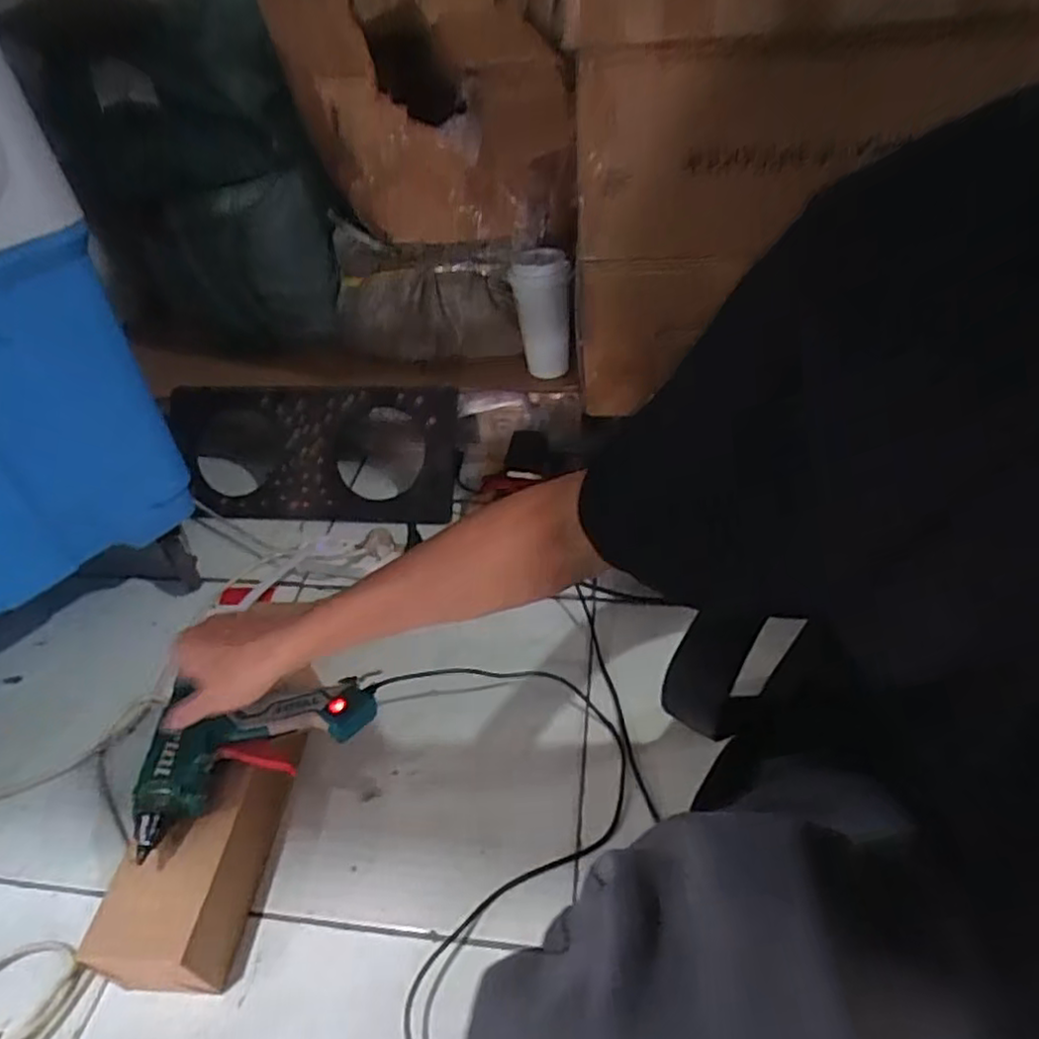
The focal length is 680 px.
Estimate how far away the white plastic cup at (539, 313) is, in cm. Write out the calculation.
Endpoints: (538, 247), (538, 379)
Physical size ≈ 19.8 cm
Size in the image = 379 - 247 = 132 px
Distance = focal length · physical size / size in the image = 680 · 19.8 / 132 = 102.0 cm
